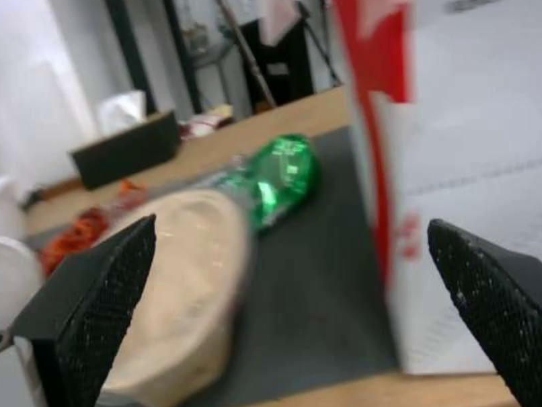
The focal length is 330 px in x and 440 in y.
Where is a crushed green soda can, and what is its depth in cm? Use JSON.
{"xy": [274, 179], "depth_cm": 39.5}
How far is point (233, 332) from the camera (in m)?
0.29
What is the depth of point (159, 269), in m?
0.32
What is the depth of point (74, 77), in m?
0.79
